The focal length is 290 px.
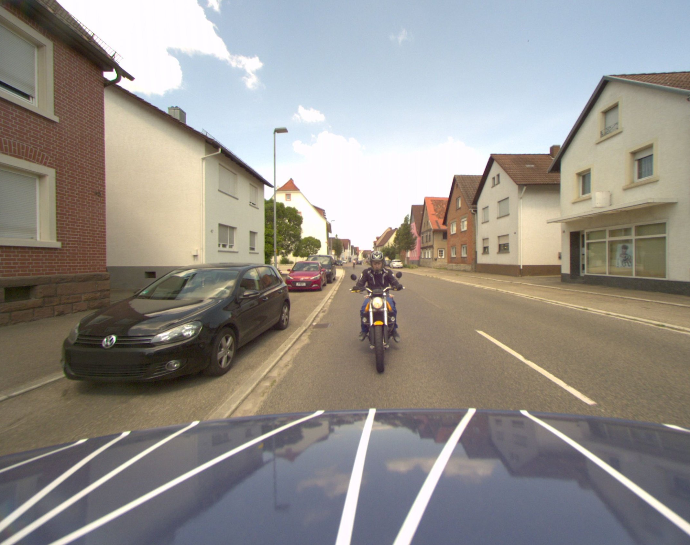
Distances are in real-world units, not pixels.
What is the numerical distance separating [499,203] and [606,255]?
37.1 feet

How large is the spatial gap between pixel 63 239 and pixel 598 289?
60.2 ft

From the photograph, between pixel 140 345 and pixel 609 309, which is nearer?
pixel 140 345

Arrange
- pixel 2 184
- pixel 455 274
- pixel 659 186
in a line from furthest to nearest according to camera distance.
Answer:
pixel 455 274 > pixel 659 186 > pixel 2 184

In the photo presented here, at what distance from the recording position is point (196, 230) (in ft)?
45.9

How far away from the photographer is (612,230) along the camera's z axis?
11.0 metres

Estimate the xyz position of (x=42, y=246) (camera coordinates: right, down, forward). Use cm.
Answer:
(-685, -63, 745)

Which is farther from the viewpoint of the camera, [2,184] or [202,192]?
[202,192]

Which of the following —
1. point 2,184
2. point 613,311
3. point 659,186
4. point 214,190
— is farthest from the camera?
point 214,190

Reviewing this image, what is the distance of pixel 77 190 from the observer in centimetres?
817

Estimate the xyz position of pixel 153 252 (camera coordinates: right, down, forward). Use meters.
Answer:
(-8.48, -0.92, 14.11)

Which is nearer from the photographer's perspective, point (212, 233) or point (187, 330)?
point (187, 330)

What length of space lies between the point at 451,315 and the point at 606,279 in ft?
28.8

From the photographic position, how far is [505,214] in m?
20.9

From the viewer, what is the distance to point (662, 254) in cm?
921

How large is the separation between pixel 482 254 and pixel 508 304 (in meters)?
17.3

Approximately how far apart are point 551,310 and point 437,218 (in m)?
38.6

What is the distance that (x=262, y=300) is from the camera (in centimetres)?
573

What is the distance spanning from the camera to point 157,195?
13.9m

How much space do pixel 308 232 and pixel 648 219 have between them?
44.7 m

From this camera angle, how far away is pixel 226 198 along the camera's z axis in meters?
16.0

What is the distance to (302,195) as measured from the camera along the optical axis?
50413 millimetres

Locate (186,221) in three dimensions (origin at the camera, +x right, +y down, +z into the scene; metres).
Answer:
(-7.03, -2.32, 13.98)
